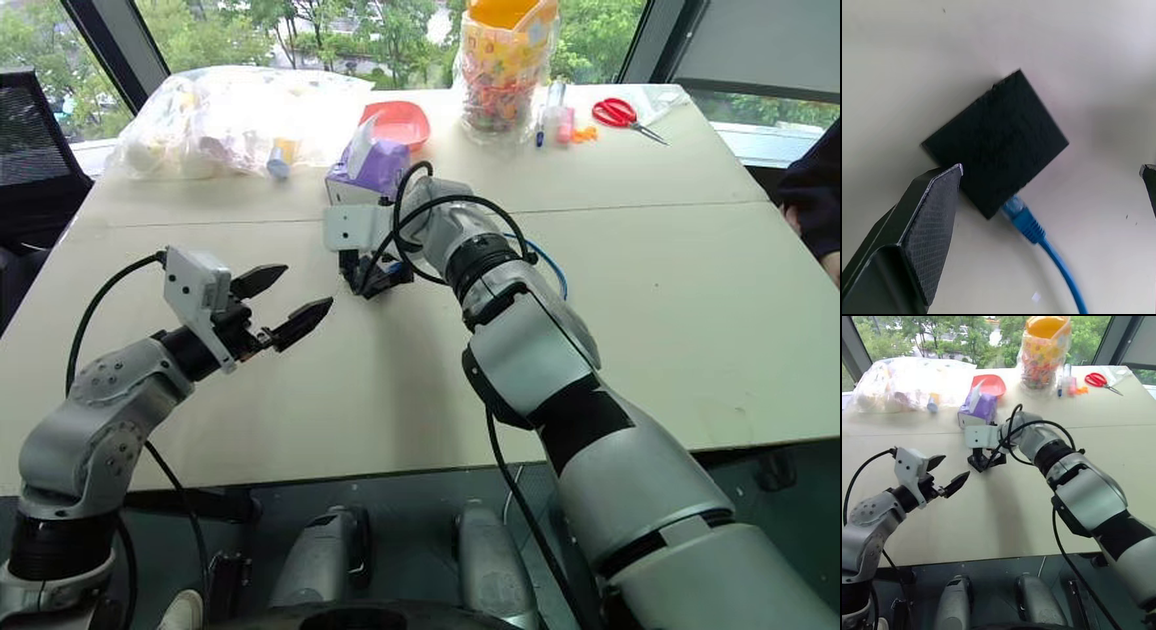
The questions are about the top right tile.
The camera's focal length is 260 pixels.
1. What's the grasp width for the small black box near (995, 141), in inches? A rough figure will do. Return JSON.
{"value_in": 2}
